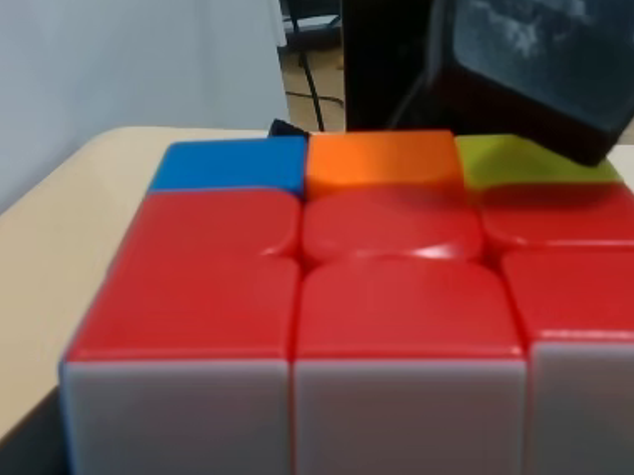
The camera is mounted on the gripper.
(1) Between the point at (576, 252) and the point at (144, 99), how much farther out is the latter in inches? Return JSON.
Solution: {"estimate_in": 36.2}
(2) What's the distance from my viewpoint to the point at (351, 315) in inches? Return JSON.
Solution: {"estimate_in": 3.3}
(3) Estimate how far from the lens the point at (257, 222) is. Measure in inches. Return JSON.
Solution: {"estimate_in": 4.0}
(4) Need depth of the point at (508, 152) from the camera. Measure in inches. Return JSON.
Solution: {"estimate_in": 4.6}
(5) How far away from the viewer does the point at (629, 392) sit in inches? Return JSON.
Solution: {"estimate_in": 3.2}
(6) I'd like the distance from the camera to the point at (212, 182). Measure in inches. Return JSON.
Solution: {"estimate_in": 4.4}
